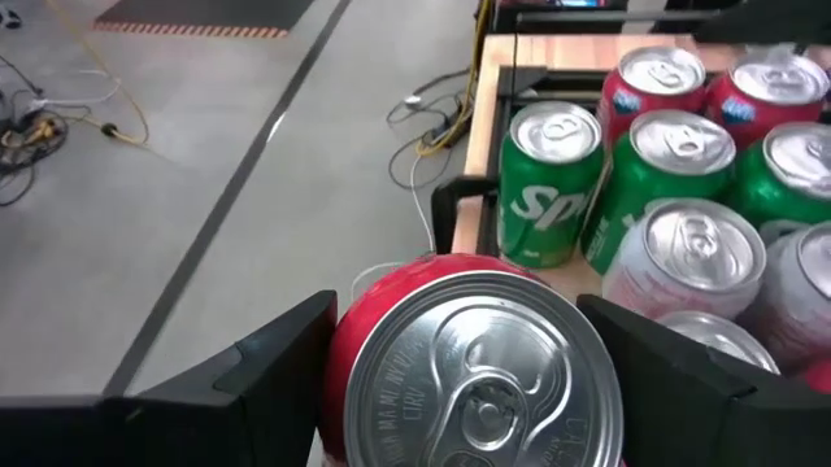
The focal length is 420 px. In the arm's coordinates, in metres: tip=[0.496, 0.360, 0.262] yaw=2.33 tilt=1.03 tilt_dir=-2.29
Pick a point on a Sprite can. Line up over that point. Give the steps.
Sprite can: pixel (781, 193)
Where the gripper would land: (458, 310)
Gap right in the picture ≈ 0.169 m
Gap up in the picture ≈ 0.101 m
Picture right, in the arm's axes = (cos(yaw), sin(yaw)) = (cos(2.33), sin(2.33)) = (-0.688, 0.725)
Picture up, in the arm's axes = (-sin(yaw), cos(yaw)) = (-0.725, -0.688)
Move = gap right × picture right + gap up × picture up = 0.169 × (-0.688, 0.725) + 0.101 × (-0.725, -0.688) = (-0.189, 0.053) m
New position = tip + move = (0.496, 0.360) + (-0.189, 0.053) = (0.307, 0.413) m
Length of the move = √((-0.189)² + 0.053²) = 0.196 m
Lined up to begin with (within 0.02 m)? 0.196 ≥ 0.02, so no
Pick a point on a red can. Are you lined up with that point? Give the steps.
Red can: pixel (656, 78)
Where the gripper would land: (458, 310)
Gap right in the picture ≈ 0.136 m
Gap up in the picture ≈ 0.199 m
Picture right, in the arm's axes = (cos(yaw), sin(yaw)) = (cos(2.33), sin(2.33)) = (-0.688, 0.725)
Picture up, in the arm's axes = (-sin(yaw), cos(yaw)) = (-0.725, -0.688)
Move = gap right × picture right + gap up × picture up = 0.136 × (-0.688, 0.725) + 0.199 × (-0.725, -0.688) = (-0.238, -0.038) m
New position = tip + move = (0.496, 0.360) + (-0.238, -0.038) = (0.258, 0.322) m
Length of the move = √((-0.238)² + (-0.038)²) = 0.241 m
Lined up (within 0.02 m)? 0.241 ≥ 0.02, so no
